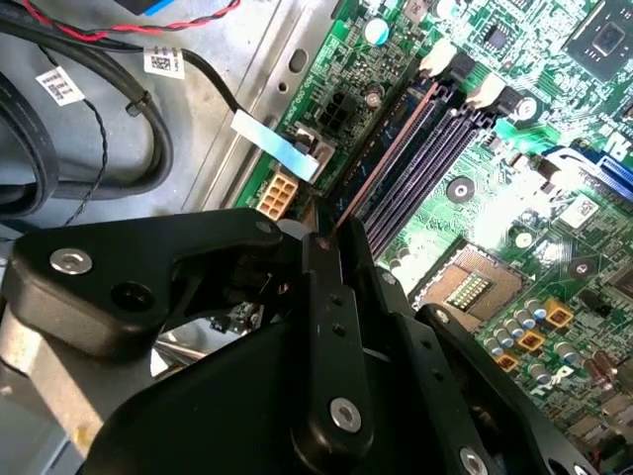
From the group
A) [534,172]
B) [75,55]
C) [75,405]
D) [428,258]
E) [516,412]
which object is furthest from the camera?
[428,258]

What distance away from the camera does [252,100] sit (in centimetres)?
16.4

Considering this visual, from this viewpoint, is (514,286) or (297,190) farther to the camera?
(514,286)

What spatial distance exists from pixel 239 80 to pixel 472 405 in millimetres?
143

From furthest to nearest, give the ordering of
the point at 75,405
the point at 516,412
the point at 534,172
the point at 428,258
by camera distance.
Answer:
the point at 428,258 → the point at 534,172 → the point at 516,412 → the point at 75,405

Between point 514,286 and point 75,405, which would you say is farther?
point 514,286

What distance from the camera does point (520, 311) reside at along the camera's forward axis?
19.7 cm

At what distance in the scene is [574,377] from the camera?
21.9cm

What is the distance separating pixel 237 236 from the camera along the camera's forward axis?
0.099 metres

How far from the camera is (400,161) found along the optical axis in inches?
6.23

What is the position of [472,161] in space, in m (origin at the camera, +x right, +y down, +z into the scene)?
(0.065, -0.031, 0.162)

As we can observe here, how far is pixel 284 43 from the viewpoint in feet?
0.506

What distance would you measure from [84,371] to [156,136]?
127mm

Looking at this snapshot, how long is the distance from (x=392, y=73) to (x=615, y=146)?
97 millimetres

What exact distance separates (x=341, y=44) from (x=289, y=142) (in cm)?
4.1

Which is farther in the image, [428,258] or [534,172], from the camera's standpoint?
[428,258]

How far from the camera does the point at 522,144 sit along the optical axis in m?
0.158

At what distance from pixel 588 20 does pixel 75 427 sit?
0.188 m

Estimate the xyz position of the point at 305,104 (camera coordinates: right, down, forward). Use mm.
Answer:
(-4, -52, 153)

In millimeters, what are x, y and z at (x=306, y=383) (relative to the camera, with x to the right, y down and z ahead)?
(-2, 25, 66)

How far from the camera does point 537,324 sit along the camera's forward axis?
20.1 centimetres

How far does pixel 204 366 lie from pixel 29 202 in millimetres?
141

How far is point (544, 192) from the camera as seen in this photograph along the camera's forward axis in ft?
0.548
